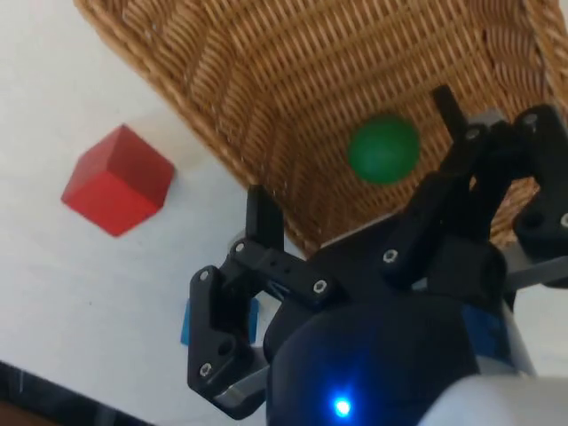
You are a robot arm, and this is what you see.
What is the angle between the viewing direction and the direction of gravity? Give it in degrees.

Approximately 45°.

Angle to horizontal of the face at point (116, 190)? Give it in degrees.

Approximately 2°.

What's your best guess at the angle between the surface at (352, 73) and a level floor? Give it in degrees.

Approximately 2°.

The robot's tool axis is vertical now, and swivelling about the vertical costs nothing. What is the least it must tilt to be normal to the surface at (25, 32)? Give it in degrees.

Approximately 0°.

